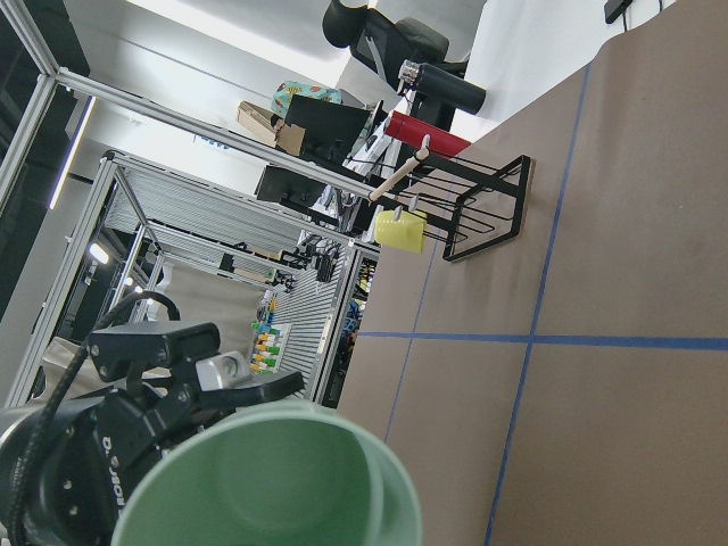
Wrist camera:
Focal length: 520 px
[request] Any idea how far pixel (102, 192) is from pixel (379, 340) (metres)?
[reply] Around 1.234 meters.
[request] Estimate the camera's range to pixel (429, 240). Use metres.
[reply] Close to 1.127 meters.
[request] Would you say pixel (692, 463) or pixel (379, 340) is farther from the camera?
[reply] Pixel (379, 340) is the more distant one.
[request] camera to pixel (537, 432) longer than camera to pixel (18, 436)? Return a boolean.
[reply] true
